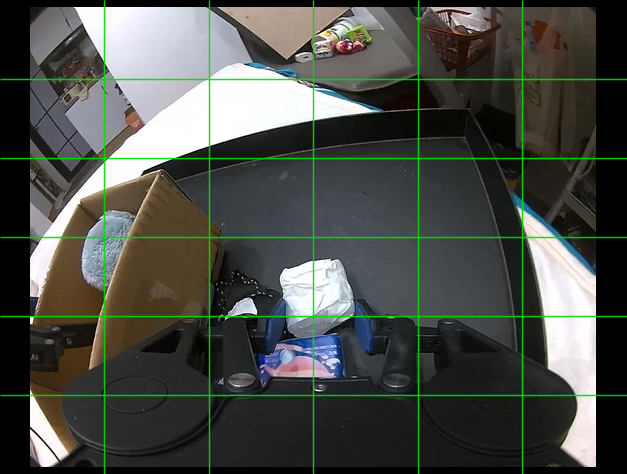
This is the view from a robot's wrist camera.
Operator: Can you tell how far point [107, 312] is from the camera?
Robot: 102 mm
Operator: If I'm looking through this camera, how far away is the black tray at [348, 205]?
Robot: 218 mm
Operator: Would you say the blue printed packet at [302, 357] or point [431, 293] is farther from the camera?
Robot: point [431, 293]
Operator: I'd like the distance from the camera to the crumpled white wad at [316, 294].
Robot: 136 mm
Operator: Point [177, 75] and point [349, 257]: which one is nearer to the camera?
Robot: point [349, 257]
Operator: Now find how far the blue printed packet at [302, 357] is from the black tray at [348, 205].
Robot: 130 mm
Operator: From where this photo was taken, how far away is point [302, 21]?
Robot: 532 mm
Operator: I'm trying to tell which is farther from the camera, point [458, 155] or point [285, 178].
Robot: point [285, 178]
